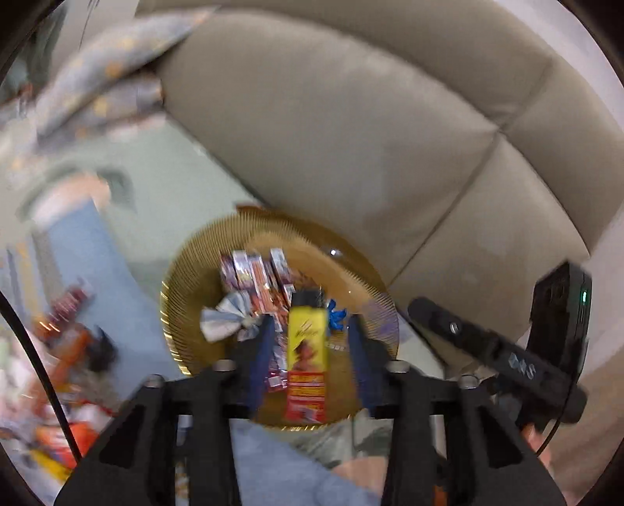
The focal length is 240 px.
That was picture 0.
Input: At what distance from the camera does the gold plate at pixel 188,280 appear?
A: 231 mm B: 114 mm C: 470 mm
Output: A: 231 mm
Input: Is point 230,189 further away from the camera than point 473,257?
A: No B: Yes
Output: B: Yes
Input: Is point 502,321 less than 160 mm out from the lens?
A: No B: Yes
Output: A: No
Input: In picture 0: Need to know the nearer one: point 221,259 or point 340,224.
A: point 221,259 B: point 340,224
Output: A: point 221,259
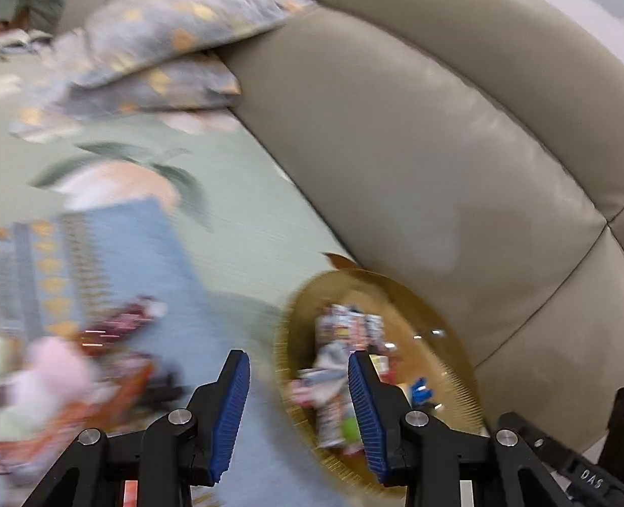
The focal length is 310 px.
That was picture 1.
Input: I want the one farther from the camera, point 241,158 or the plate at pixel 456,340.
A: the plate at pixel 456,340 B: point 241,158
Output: B: point 241,158
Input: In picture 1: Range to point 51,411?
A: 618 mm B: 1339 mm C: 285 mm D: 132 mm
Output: D: 132 mm
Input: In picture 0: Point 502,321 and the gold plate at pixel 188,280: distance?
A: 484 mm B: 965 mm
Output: A: 484 mm
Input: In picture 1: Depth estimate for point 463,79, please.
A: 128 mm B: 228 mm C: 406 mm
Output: C: 406 mm
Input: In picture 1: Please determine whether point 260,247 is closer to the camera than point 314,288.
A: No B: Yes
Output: A: No
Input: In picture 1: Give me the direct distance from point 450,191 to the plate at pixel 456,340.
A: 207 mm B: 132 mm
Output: A: 207 mm
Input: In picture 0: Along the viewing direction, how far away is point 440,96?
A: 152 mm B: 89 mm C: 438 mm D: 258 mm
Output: D: 258 mm
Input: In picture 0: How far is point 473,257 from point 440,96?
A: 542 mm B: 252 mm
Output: B: 252 mm
